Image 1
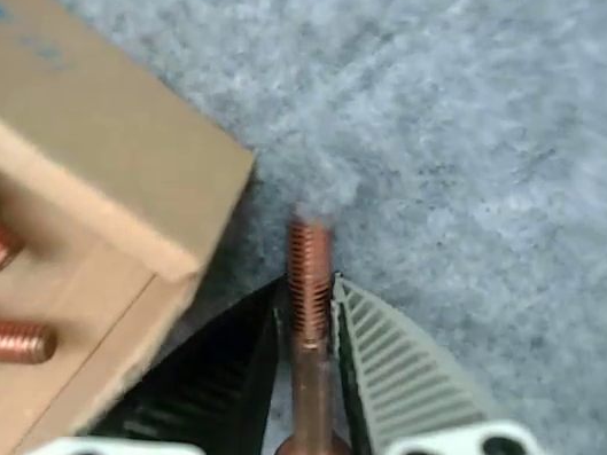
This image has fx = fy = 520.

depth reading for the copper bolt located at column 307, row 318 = 118 mm
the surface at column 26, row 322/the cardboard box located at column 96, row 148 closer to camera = the cardboard box located at column 96, row 148
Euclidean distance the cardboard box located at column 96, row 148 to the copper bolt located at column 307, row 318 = 63 mm
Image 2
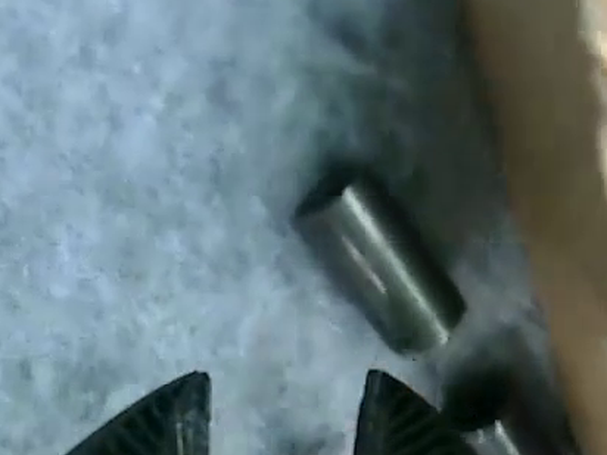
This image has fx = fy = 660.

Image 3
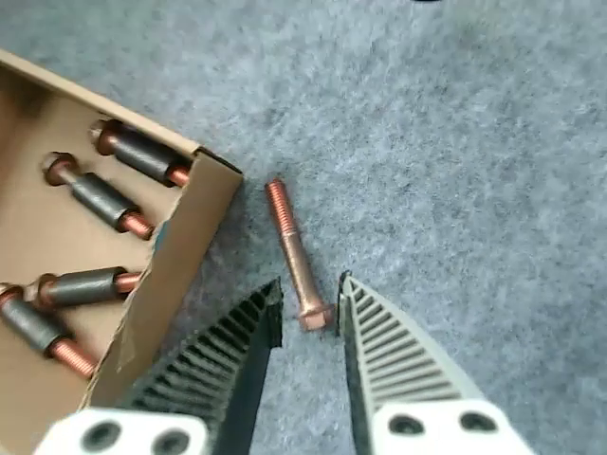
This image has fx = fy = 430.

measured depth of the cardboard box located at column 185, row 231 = 191 mm
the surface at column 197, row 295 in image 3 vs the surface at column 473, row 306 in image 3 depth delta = 31 mm
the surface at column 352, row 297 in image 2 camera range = 133 mm
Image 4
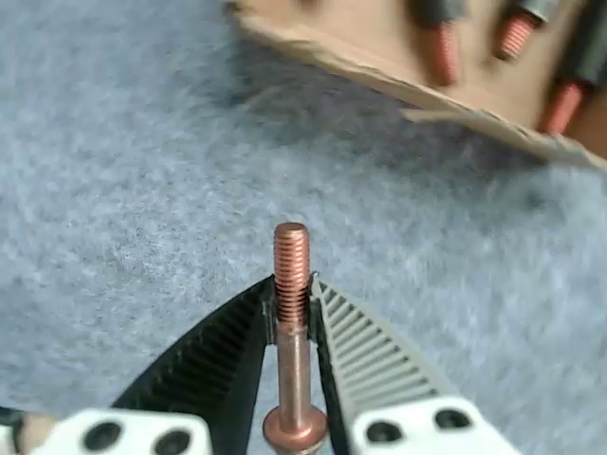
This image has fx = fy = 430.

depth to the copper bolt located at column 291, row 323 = 122 mm
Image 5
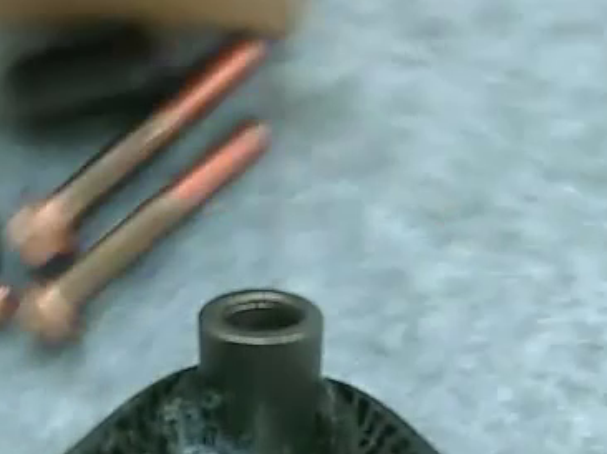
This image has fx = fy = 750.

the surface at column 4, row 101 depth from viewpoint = 199 mm
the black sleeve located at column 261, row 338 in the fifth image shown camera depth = 105 mm
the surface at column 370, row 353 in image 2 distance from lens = 143 mm
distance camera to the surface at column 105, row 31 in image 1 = 107 mm
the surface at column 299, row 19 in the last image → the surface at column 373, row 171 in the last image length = 43 mm
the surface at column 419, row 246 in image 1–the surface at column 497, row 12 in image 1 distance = 52 mm
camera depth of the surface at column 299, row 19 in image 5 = 191 mm
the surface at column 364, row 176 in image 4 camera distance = 187 mm
